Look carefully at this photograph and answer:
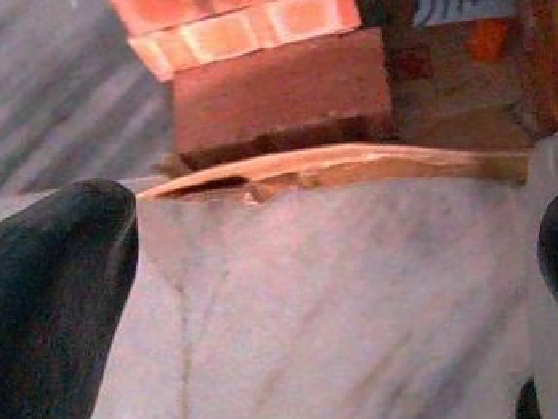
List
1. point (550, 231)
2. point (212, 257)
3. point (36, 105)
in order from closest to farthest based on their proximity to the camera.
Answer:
1. point (550, 231)
2. point (212, 257)
3. point (36, 105)

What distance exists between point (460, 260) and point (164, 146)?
1.062 ft

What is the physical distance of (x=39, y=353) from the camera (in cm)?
7.0

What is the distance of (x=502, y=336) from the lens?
54.5 cm

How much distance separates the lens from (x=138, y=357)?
2.031 ft

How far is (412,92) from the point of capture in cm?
62.7

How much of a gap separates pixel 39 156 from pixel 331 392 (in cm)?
41.2

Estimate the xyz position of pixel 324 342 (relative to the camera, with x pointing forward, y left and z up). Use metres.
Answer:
(0.580, -0.040, -0.116)

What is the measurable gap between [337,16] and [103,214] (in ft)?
1.72

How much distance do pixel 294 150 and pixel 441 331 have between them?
20.7 centimetres

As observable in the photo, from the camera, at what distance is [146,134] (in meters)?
0.70

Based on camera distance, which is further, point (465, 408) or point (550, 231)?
point (465, 408)

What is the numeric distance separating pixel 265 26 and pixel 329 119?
10.2 cm

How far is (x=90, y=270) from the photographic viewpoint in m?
0.09

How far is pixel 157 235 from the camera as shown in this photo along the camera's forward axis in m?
0.66

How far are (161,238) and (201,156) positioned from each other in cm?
9.9

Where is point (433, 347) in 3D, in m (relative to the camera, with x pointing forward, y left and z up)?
(0.556, -0.131, -0.117)

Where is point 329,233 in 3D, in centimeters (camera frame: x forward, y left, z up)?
(61.0, -4.6, -2.2)

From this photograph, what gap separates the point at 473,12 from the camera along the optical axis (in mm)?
638

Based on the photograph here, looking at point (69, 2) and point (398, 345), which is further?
point (69, 2)

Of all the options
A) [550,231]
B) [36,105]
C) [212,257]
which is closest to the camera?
[550,231]

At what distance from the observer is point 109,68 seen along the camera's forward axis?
29.61 inches
